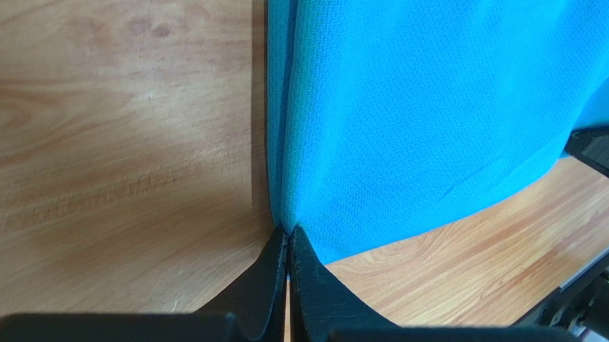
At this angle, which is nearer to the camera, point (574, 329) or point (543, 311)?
point (543, 311)

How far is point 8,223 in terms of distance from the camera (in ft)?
0.312

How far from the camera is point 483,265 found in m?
0.282

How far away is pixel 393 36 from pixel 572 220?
310mm

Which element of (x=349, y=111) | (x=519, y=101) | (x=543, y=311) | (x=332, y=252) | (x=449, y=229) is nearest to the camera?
(x=349, y=111)

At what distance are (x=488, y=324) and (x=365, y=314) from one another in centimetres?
30.4

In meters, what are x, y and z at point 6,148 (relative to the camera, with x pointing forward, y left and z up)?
(0.090, 0.064, 0.005)

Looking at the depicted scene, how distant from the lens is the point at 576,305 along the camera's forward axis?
0.452 m

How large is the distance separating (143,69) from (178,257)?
0.057 meters

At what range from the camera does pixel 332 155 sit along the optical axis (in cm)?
14.6

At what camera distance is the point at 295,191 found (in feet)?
0.455

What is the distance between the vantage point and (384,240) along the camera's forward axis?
0.188m

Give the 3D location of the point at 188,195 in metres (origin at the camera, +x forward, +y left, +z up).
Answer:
(0.123, 0.034, -0.007)

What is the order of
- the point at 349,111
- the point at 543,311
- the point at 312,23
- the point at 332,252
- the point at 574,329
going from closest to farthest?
the point at 312,23, the point at 349,111, the point at 332,252, the point at 543,311, the point at 574,329

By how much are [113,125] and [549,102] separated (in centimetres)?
21.4

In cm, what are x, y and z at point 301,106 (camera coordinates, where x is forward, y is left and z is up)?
(12.7, 0.1, 1.9)

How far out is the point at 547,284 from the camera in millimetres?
398

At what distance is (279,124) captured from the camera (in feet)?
0.425

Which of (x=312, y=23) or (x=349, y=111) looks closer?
(x=312, y=23)

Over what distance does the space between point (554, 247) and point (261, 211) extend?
12.67 inches

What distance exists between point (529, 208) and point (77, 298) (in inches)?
10.96

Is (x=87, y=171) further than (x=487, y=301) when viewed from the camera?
No

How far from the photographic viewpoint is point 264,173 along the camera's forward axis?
0.137 metres
